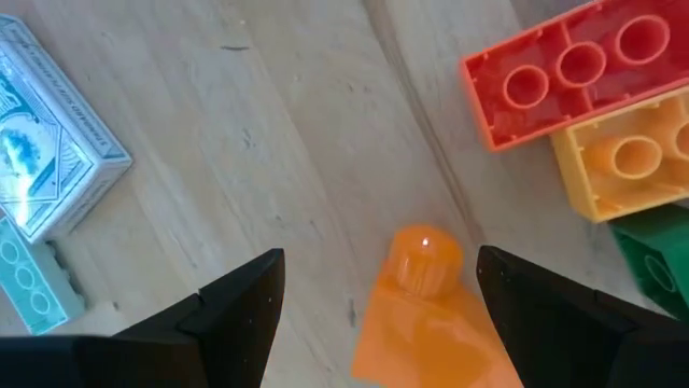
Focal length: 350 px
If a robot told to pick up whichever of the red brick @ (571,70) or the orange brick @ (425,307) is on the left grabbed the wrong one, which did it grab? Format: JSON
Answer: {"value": "the red brick"}
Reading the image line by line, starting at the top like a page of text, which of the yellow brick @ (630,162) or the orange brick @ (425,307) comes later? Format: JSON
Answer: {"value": "the orange brick"}
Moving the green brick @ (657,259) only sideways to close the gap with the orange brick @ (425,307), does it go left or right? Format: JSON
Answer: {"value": "left"}
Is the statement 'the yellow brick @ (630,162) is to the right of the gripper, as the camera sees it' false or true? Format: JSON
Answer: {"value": "true"}
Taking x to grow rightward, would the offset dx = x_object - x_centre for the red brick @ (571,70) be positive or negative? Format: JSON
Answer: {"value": "positive"}
